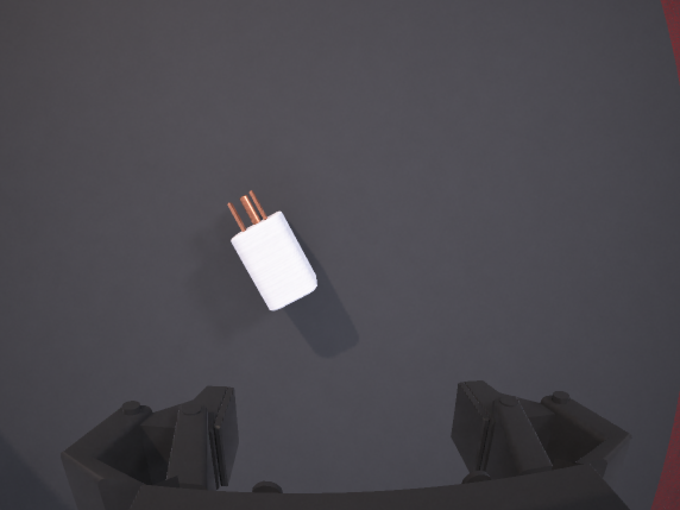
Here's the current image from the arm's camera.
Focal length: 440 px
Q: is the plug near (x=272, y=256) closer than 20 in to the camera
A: yes
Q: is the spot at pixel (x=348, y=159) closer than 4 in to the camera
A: no
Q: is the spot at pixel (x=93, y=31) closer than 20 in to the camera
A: yes
